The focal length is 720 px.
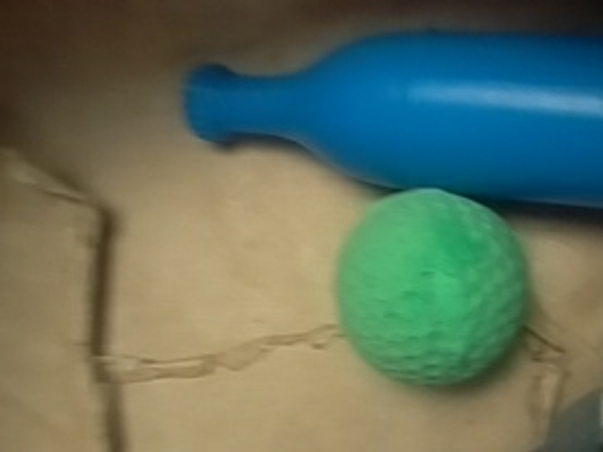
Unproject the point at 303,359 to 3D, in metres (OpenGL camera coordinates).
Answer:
(0.000, -0.029, -0.157)

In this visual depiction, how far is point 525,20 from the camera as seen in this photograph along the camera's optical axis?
156mm

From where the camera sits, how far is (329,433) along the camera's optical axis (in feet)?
0.497

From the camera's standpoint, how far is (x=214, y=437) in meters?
0.156

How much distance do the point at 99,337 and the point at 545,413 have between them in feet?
0.331

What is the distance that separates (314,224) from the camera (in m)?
0.164

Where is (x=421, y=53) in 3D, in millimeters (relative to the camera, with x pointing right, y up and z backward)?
(23, 33, -140)

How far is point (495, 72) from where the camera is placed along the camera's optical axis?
13.5 cm

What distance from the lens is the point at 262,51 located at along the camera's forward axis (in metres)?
0.166

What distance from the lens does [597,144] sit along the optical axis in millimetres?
129

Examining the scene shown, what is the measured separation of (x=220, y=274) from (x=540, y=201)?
7.2 centimetres

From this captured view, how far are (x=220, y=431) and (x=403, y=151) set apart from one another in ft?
0.237

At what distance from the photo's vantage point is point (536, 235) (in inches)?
6.01

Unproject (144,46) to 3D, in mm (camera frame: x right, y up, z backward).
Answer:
(-35, 40, -167)

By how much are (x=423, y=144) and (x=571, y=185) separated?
0.029 metres

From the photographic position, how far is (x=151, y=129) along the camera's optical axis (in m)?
0.174

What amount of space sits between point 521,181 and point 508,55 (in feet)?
0.077

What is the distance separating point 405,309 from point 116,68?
89 mm

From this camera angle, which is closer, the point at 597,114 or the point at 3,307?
the point at 597,114
